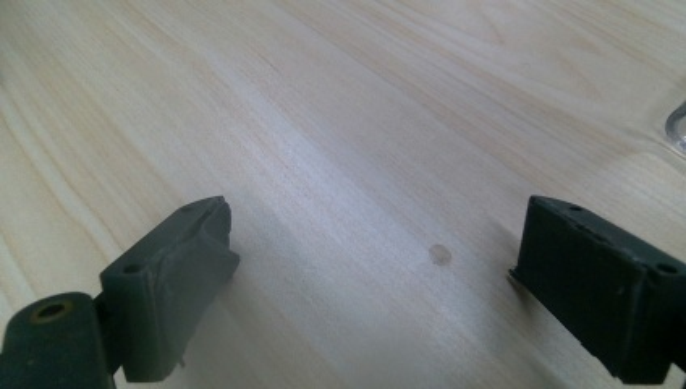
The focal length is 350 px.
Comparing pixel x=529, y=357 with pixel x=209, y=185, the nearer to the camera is pixel x=529, y=357.
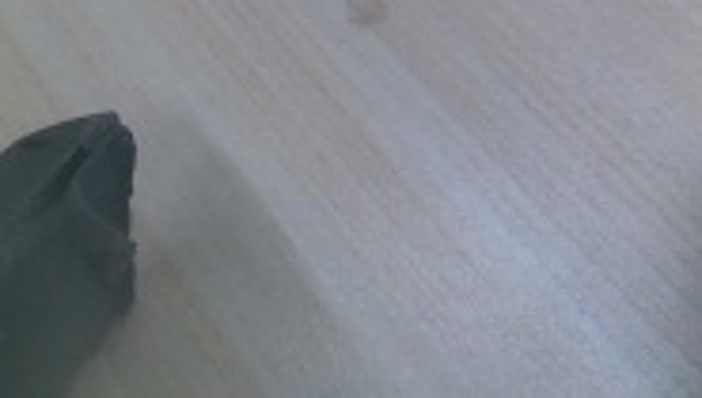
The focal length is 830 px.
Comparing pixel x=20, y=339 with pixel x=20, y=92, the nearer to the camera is pixel x=20, y=339.
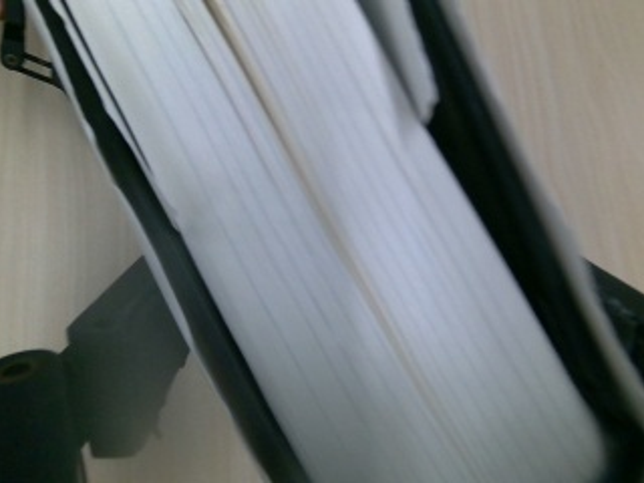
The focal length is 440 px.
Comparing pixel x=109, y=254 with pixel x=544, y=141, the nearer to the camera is pixel x=109, y=254.
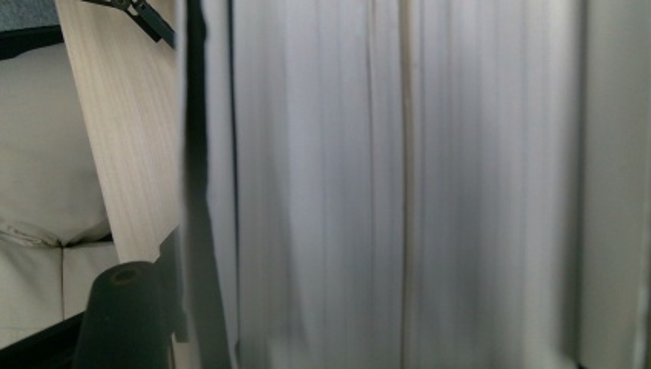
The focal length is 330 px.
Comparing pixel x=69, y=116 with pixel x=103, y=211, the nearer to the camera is pixel x=69, y=116.
